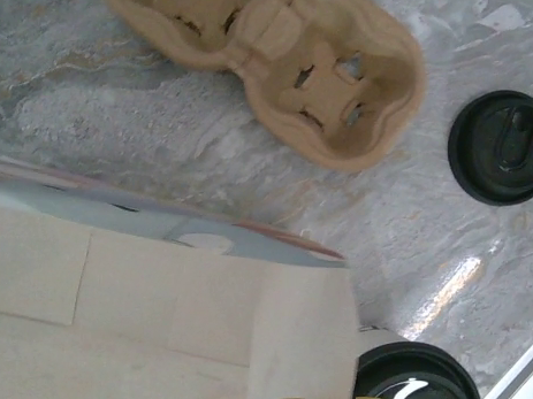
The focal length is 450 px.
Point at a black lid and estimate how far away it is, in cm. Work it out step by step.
Location: (504, 139)
Opposite edges: (503, 91), (503, 205)
Span in the image = 205 - 91 = 114 px
True span ≈ 8.7 cm
Distance = focal length · true span / span in the image = 450 · 8.7 / 114 = 34.3 cm
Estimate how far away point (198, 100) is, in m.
0.33
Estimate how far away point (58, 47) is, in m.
0.32
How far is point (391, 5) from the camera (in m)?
0.34
